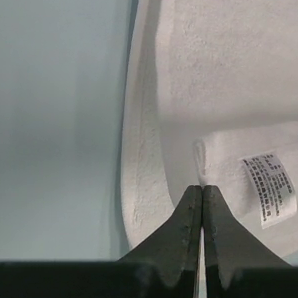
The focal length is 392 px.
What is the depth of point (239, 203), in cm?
16.9
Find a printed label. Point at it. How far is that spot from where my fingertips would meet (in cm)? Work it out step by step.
Where the fingertips would meet: pixel (201, 194), depth ≈ 14.9 cm
Printed label: pixel (272, 189), depth ≈ 17.7 cm
Ahead = object depth − fingertip depth = 17.7 − 14.9 = 2.8 cm
Right of the fingertips ≈ 3.2 cm
Down from the fingertips ≈ 0.1 cm
Straight-line distance = √(ahead² + right² + down²) = √(2.8² + 3.2² + 0.1²) = 4.3 cm
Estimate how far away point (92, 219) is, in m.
0.178
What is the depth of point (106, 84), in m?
0.173
